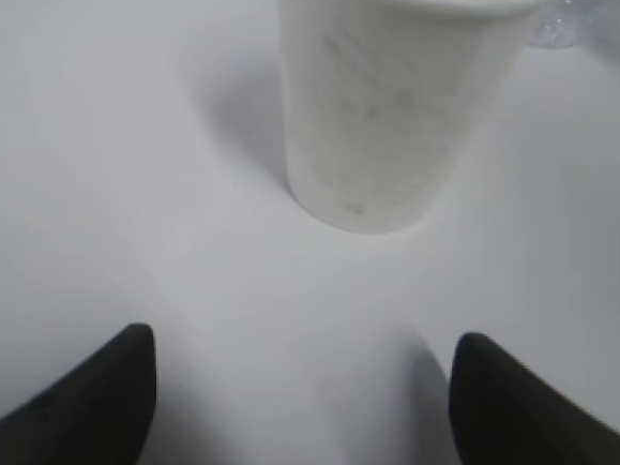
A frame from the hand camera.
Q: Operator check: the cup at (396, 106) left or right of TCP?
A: Right
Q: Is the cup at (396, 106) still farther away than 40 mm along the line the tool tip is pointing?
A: Nope
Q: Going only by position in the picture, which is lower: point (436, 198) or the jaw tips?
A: The jaw tips
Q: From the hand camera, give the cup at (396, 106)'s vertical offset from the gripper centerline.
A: Up: 54 mm
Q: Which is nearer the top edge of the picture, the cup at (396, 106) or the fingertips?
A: The cup at (396, 106)
